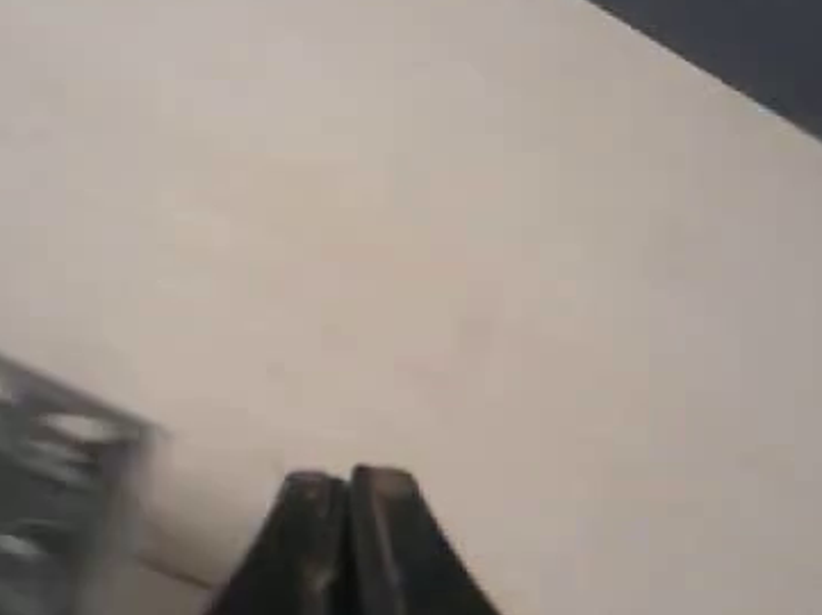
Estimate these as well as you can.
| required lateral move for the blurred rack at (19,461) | Left |
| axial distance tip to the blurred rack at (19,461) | 126 millimeters |
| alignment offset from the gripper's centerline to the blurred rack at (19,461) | 75 millimeters to the left; 65 millimeters down |
